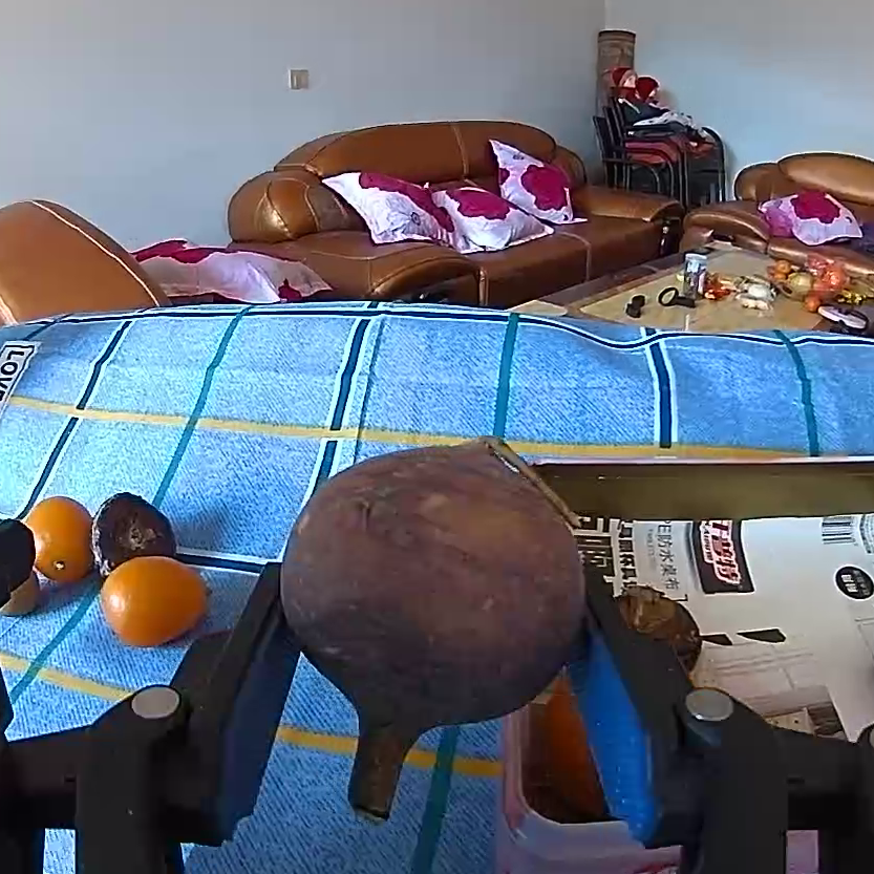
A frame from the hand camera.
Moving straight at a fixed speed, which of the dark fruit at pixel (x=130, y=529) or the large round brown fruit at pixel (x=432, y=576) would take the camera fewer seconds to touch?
The large round brown fruit
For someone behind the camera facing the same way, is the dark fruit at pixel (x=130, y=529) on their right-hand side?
No
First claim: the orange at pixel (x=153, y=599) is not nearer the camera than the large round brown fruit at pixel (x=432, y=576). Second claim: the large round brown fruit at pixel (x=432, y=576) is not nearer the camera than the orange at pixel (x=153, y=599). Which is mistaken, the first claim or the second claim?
The second claim
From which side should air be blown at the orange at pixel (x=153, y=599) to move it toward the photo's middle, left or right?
Left
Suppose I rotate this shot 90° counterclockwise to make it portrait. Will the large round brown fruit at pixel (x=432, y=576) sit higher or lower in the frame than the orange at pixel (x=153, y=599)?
Higher
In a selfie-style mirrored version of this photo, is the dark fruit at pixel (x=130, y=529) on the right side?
Yes
